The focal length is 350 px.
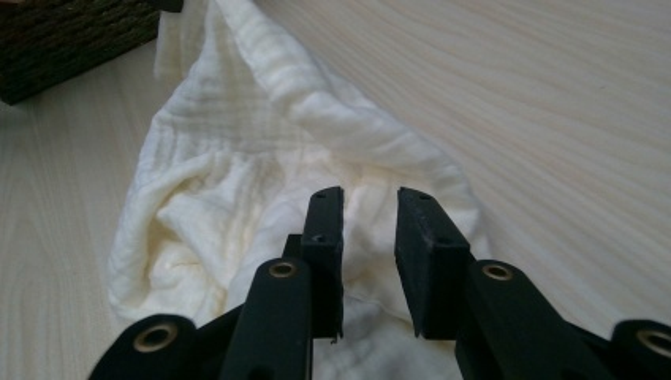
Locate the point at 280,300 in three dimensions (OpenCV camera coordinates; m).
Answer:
(-0.010, 0.019, 0.061)

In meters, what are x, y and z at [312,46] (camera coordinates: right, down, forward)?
(-0.017, -0.109, 0.263)

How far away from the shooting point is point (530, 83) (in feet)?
0.668

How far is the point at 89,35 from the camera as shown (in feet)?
0.929

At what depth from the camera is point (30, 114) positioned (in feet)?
0.919

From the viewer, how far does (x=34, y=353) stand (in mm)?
161

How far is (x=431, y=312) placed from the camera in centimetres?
7.1

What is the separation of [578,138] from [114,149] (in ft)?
0.929

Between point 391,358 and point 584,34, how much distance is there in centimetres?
23.7

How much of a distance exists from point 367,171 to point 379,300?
6.4cm

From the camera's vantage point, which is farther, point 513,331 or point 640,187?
point 640,187

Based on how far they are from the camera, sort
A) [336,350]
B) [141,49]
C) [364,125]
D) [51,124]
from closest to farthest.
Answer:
[336,350], [364,125], [51,124], [141,49]

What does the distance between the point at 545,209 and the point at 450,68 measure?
0.363ft

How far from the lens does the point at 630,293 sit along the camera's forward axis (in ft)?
0.436

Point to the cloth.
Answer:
[236,197]

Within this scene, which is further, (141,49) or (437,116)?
(141,49)

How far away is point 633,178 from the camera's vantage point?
15.9cm

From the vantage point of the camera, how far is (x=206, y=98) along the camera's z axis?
173mm
